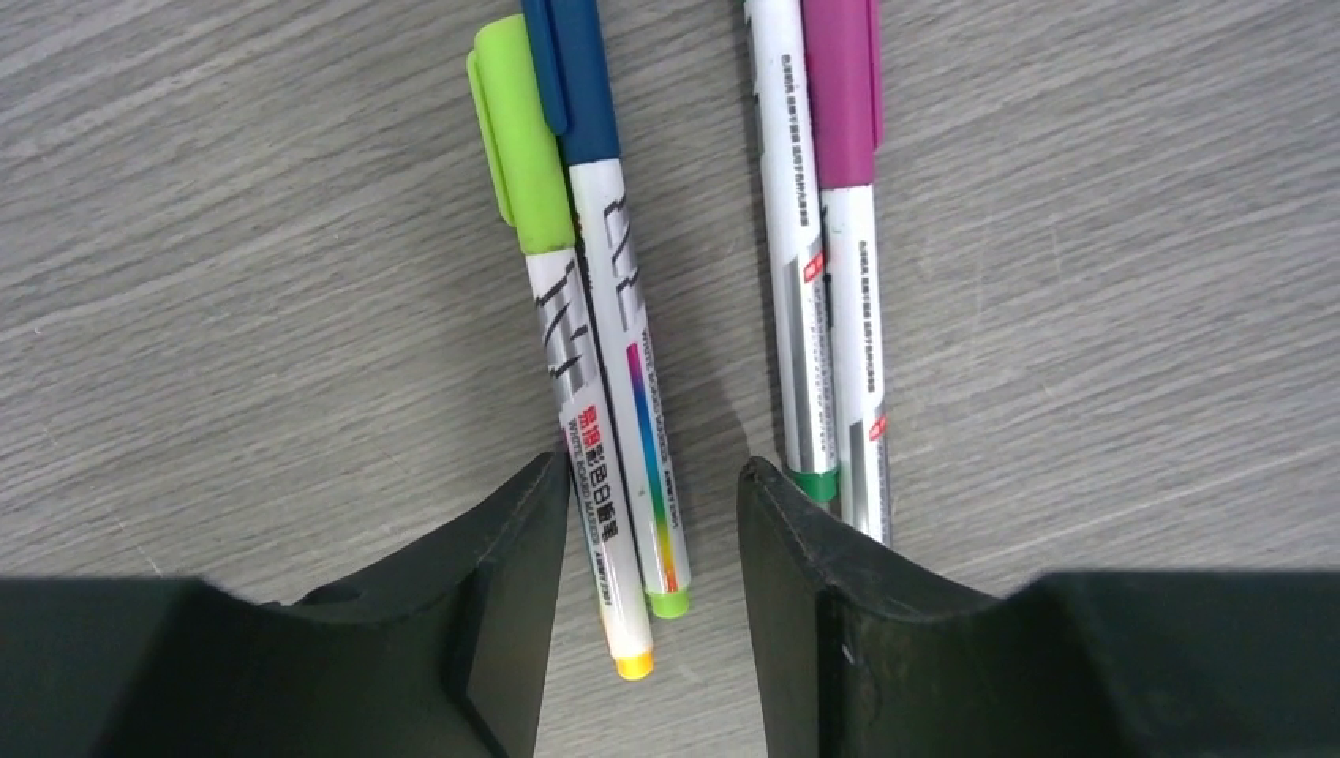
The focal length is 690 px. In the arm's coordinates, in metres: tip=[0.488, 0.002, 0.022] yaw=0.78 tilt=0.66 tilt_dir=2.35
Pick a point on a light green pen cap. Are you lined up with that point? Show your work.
Light green pen cap: pixel (528, 182)
Going straight down, the gripper lands at: (648, 470)
Gap right in the image ≈ -0.022 m
Gap up in the image ≈ 0.059 m
Image right, in the arm's axes = (cos(yaw), sin(yaw)) = (cos(0.78), sin(0.78)) = (0.711, 0.703)
Image up, in the arm's axes = (-sin(yaw), cos(yaw)) = (-0.703, 0.711)
Move = gap right * image right + gap up * image up = -0.022 * (0.711, 0.703) + 0.059 * (-0.703, 0.711) = (-0.057, 0.026) m
Goal = tip + move = (0.488, 0.002) + (-0.057, 0.026) = (0.431, 0.028) m
Length of the move = sqrt((-0.057)^2 + 0.026^2) = 0.063 m
Lined up (within 0.02 m)? 0.063 >= 0.02, so no
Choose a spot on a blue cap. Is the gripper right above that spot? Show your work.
Blue cap: pixel (564, 38)
Going straight down, the gripper lands at: (648, 470)
Gap right in the image ≈ -0.013 m
Gap up in the image ≈ 0.083 m
Image right, in the arm's axes = (cos(yaw), sin(yaw)) = (cos(0.78), sin(0.78)) = (0.711, 0.703)
Image up, in the arm's axes = (-sin(yaw), cos(yaw)) = (-0.703, 0.711)
Move = gap right * image right + gap up * image up = -0.013 * (0.711, 0.703) + 0.083 * (-0.703, 0.711) = (-0.068, 0.050) m
Goal = tip + move = (0.488, 0.002) + (-0.068, 0.050) = (0.420, 0.052) m
Length of the move = sqrt((-0.068)^2 + 0.050^2) = 0.084 m
Lined up (within 0.02 m)? 0.084 >= 0.02, so no
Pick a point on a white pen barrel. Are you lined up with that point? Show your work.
White pen barrel: pixel (550, 267)
Going straight down, the gripper lands at: (648, 470)
Gap right in the image ≈ -0.019 m
Gap up in the image ≈ 0.044 m
Image right, in the arm's axes = (cos(yaw), sin(yaw)) = (cos(0.78), sin(0.78)) = (0.711, 0.703)
Image up, in the arm's axes = (-sin(yaw), cos(yaw)) = (-0.703, 0.711)
Move = gap right * image right + gap up * image up = -0.019 * (0.711, 0.703) + 0.044 * (-0.703, 0.711) = (-0.044, 0.018) m
Goal = tip + move = (0.488, 0.002) + (-0.044, 0.018) = (0.444, 0.020) m
Length of the move = sqrt((-0.044)^2 + 0.018^2) = 0.048 m
Lined up (within 0.02 m)? 0.048 >= 0.02, so no
